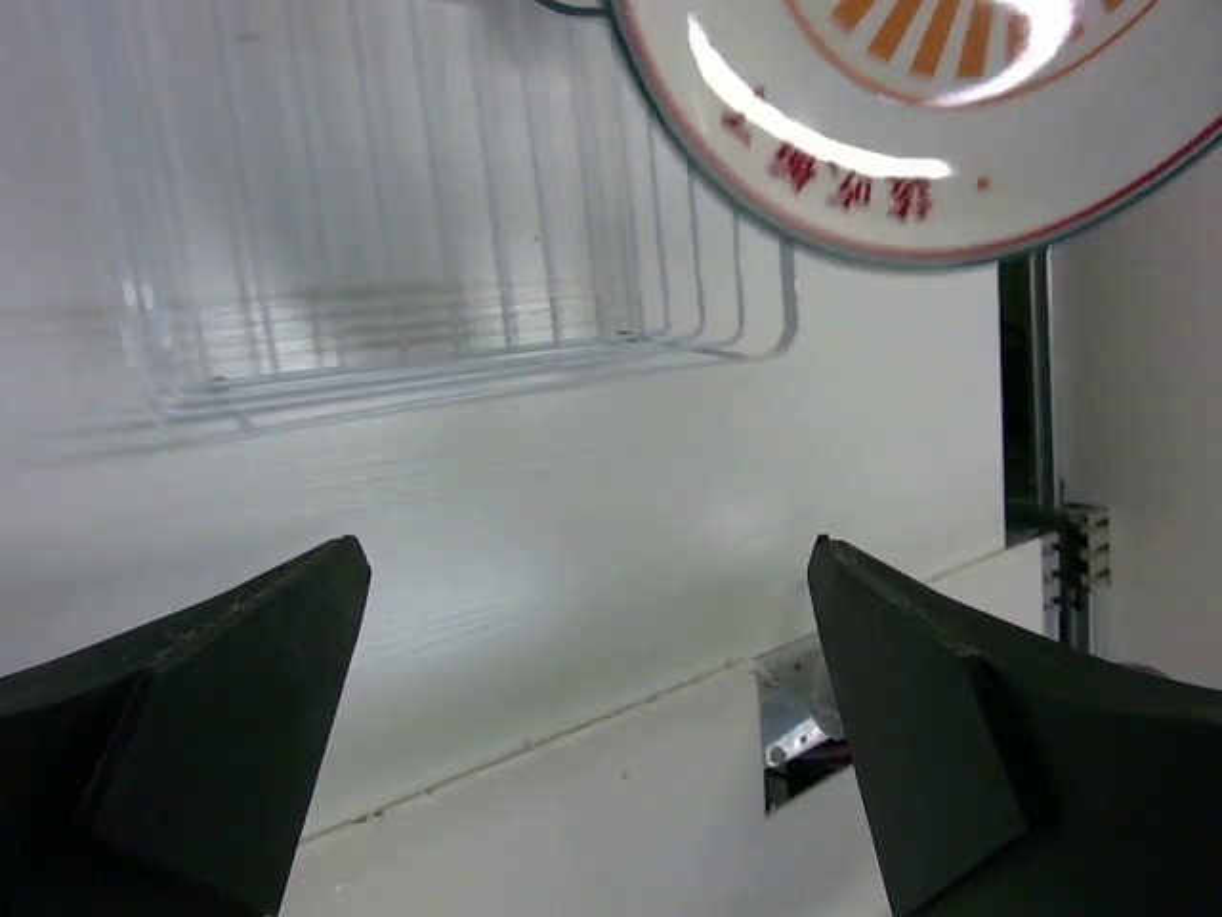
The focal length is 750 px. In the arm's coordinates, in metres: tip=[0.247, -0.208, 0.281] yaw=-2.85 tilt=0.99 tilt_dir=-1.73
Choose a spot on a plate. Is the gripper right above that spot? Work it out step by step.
Plate: at (898, 132)
Going straight down, the gripper lands at: (303, 490)
Offset right in the image ≈ 0.098 m
Offset up in the image ≈ 0.104 m
Image right, in the arm's axes = (cos(yaw), sin(yaw)) = (cos(-2.85), sin(-2.85)) = (-0.958, -0.287)
Image up, in the arm's axes = (-sin(yaw), cos(yaw)) = (0.287, -0.958)
Move = offset right * image right + offset up * image up = 0.098 * (-0.958, -0.287) + 0.104 * (0.287, -0.958) = (-0.064, -0.128) m
Target = tip + move = (0.247, -0.208) + (-0.064, -0.128) = (0.183, -0.336) m
Length of the move = sqrt((-0.064)^2 + (-0.128)^2) = 0.143 m
Lined up (within 0.02 m)? 0.143 >= 0.02, so no
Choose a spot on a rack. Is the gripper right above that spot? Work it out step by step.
Rack: at (375, 205)
Going straight down, the gripper lands at: (303, 490)
Offset right in the image ≈ 0.036 m
Offset up in the image ≈ 0.147 m
Image right, in the arm's axes = (cos(yaw), sin(yaw)) = (cos(-2.85), sin(-2.85)) = (-0.958, -0.287)
Image up, in the arm's axes = (-sin(yaw), cos(yaw)) = (0.287, -0.958)
Move = offset right * image right + offset up * image up = 0.036 * (-0.958, -0.287) + 0.147 * (0.287, -0.958) = (0.008, -0.151) m
Target = tip + move = (0.247, -0.208) + (0.008, -0.151) = (0.255, -0.359) m
Length of the move = sqrt(0.008^2 + (-0.151)^2) = 0.151 m
Lined up (within 0.02 m)? 0.151 >= 0.02, so no
